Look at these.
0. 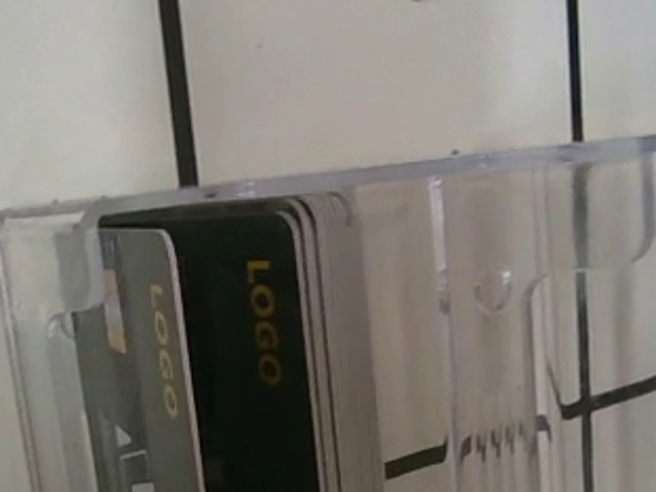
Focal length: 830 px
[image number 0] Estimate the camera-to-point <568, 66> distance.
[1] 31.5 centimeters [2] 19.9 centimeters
[2] 19.9 centimeters
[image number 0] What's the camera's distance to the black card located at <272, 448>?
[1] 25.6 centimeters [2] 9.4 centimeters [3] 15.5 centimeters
[2] 9.4 centimeters
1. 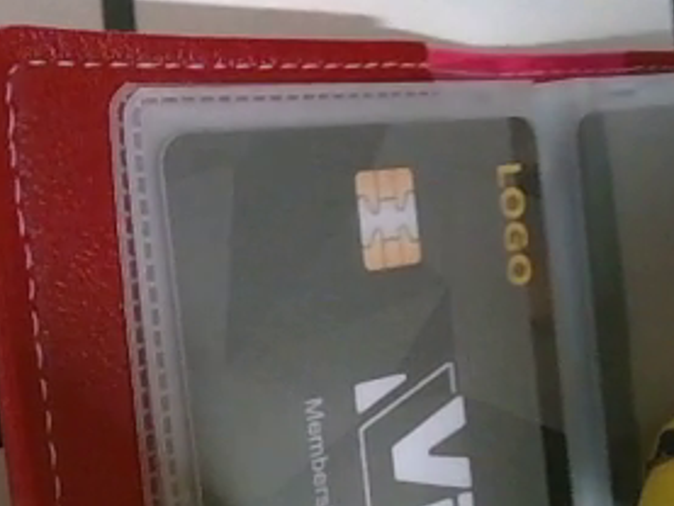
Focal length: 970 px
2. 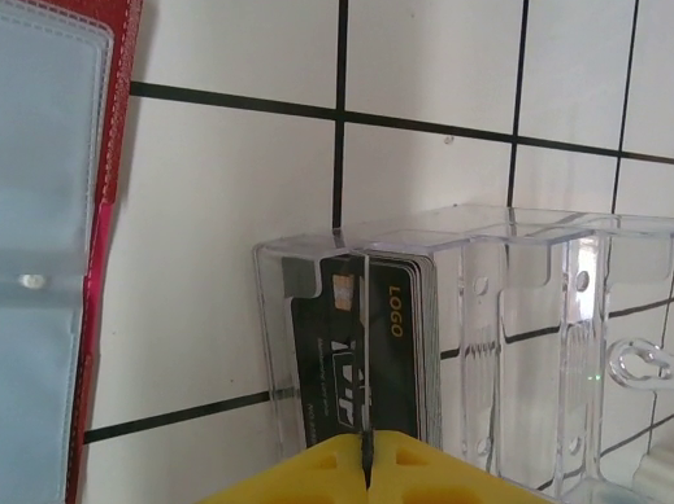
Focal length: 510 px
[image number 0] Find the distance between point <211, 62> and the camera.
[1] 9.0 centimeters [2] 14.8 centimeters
[2] 14.8 centimeters
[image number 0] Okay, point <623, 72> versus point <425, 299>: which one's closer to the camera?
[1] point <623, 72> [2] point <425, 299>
[2] point <425, 299>
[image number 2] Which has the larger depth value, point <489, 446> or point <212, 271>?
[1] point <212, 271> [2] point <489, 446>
[2] point <489, 446>
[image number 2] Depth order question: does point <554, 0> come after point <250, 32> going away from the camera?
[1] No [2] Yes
[2] Yes
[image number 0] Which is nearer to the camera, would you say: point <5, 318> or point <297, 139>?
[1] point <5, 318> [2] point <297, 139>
[1] point <5, 318>
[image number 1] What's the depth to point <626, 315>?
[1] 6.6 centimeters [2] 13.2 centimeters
[2] 13.2 centimeters
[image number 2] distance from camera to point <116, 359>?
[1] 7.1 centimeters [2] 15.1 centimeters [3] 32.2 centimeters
[2] 15.1 centimeters
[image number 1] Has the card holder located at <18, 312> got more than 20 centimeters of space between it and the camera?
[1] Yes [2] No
[2] No
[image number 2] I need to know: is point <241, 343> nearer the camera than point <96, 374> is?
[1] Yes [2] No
[2] No
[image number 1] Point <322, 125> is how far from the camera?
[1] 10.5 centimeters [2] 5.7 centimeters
[1] 10.5 centimeters
